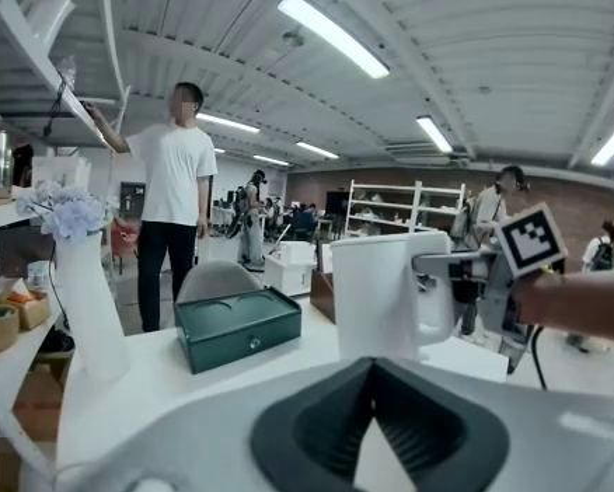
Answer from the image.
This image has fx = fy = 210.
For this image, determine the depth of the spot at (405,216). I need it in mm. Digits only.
4352
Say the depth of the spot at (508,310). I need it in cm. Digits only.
17.1
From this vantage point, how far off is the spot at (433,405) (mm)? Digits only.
53
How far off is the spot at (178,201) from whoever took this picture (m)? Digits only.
1.393
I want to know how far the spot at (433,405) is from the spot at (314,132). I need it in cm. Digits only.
541.4
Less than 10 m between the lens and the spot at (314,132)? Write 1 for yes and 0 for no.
1
